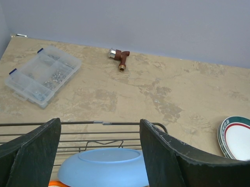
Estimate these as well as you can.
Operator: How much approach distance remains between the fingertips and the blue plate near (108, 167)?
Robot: 0.6 centimeters ahead.
